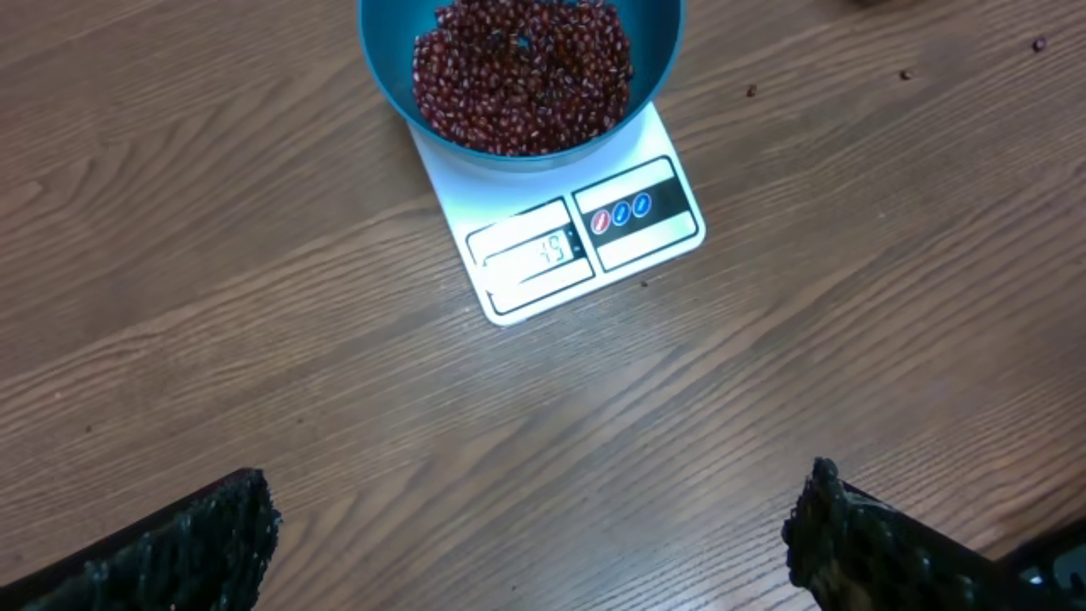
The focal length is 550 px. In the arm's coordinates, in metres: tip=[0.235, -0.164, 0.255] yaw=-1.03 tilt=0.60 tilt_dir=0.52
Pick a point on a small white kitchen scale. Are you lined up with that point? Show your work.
Small white kitchen scale: at (455, 196)
Spot straight below the gripper: (536, 418)
Offset right in the image ≈ -0.054 m
Offset up in the image ≈ 0.140 m
Image right, in the arm's axes = (cos(yaw), sin(yaw)) = (cos(-1.03), sin(-1.03)) = (0.515, -0.857)
Image up, in the arm's axes = (-sin(yaw), cos(yaw)) = (0.857, 0.515)
Move = offset right × image right + offset up × image up = -0.054 × (0.515, -0.857) + 0.140 × (0.857, 0.515) = (0.092, 0.118) m
Goal = tip + move = (0.235, -0.164) + (0.092, 0.118) = (0.327, -0.046) m
Length of the move = √(0.092² + 0.118²) = 0.150 m
Lined up (within 0.02 m)? 0.150 ≥ 0.02, so no
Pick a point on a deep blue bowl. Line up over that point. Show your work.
Deep blue bowl: at (659, 68)
Spot straight below the gripper: (536, 418)
Offset right in the image ≈ 0.064 m
Offset up in the image ≈ 0.189 m
Image right, in the arm's axes = (cos(yaw), sin(yaw)) = (cos(-1.03), sin(-1.03)) = (0.515, -0.857)
Image up, in the arm's axes = (-sin(yaw), cos(yaw)) = (0.857, 0.515)
Move = offset right × image right + offset up × image up = 0.064 × (0.515, -0.857) + 0.189 × (0.857, 0.515) = (0.195, 0.042) m
Goal = tip + move = (0.235, -0.164) + (0.195, 0.042) = (0.430, -0.122) m
Length of the move = √(0.195² + 0.042²) = 0.199 m
Lined up already (within 0.02 m)? 0.199 ≥ 0.02, so no
